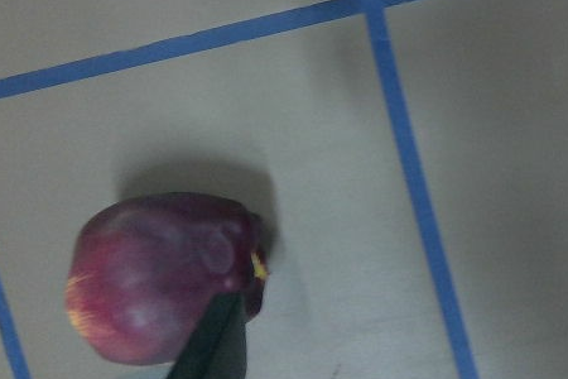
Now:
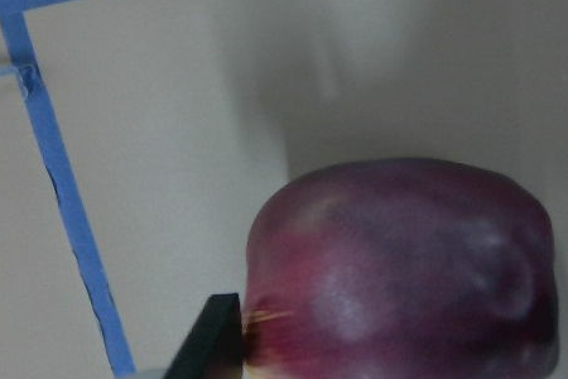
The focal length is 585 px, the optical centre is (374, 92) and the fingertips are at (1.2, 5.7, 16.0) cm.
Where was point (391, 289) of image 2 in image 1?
[149, 260]
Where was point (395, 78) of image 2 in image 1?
[183, 146]
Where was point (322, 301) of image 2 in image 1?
[109, 268]
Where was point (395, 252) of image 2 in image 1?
[153, 241]
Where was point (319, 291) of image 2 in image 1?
[109, 263]
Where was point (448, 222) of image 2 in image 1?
[185, 224]
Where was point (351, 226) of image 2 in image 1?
[131, 229]
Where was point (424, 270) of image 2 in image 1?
[169, 250]
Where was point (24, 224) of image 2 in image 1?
out of view
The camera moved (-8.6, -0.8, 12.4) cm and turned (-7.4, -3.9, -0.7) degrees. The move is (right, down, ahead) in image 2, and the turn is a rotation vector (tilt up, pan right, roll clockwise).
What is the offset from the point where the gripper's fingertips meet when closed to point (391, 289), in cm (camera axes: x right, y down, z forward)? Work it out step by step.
Match in image 1: (149, 260)
Lens distortion: small
Without the rotation = (149, 260) rotated by (7.4, 3.9, 0.7) degrees = (198, 175)
Shift in x = 198 - 391 = -193 px
Pixels from centre = 198 - 374 = -176 px
Depth = (focal length · move right - pixels from centre · move ahead) / shift = (585 · (-8.6) - (-176) · 12.4) / (-193) = (-5031 - (-2182.4)) / (-193) = -2848.6 / (-193) = 14.8 cm
Right of the camera = (x - centre x) · depth / focal length = (391 - 374) · 14.8 / 585 = 0.4 cm
Down from the camera = (y - centre y) · depth / focal length = (289 - 92) · 14.8 / 585 = 5.0 cm
Offset = (right, down, depth) - fingertips = (0.4, 5.0, 14.8) - (1.2, 5.7, 16.0) = (-0.8, -0.7, -1.2) cm
Between the fingers? yes
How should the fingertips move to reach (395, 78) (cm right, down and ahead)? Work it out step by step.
Match in image 1: (183, 146)
Lens distortion: small
Without the rotation = (183, 146) rotated by (7.4, 3.9, 0.7) degrees = (227, 68)
Shift in x = 227 - 395 = -168 px
Pixels from centre = 227 - 374 = -147 px
Depth = (focal length · move right - pixels from centre · move ahead) / shift = (585 · (-8.6) - (-147) · 12.4) / (-168) = (-5031 - (-1822.8)) / (-168) = -3208.2 / (-168) = 19.1 cm
Right of the camera = (x - centre x) · depth / focal length = (395 - 374) · 19.1 / 585 = 0.7 cm
Down from the camera = (y - centre y) · depth / focal length = (78 - 92) · 19.1 / 585 = -0.5 cm
Offset = (right, down, depth) - fingertips = (0.7, -0.5, 19.1) - (1.2, 5.7, 16.0) = (-0.5, -6.2, 3.1) cm
Between the fingers? no
